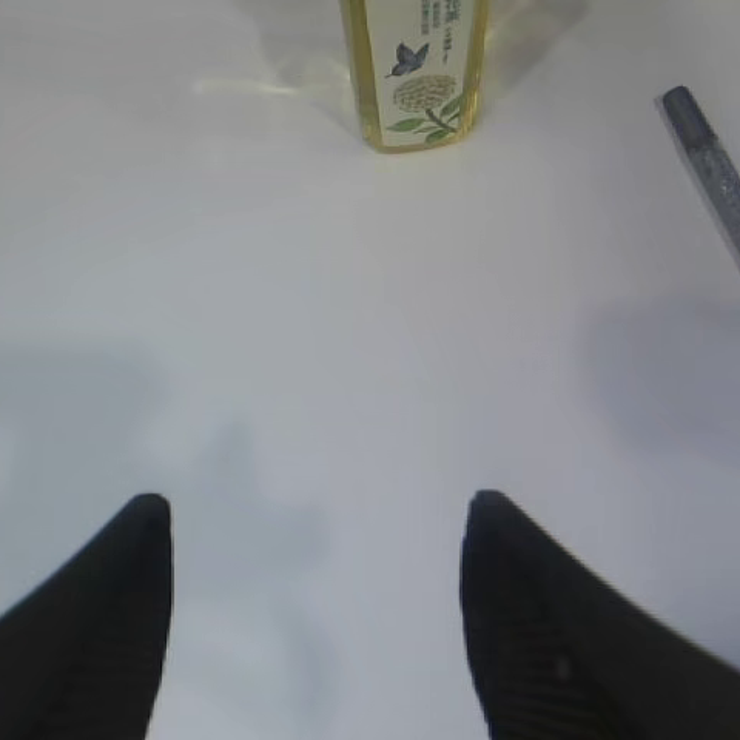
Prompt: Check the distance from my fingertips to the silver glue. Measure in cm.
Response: 31.8

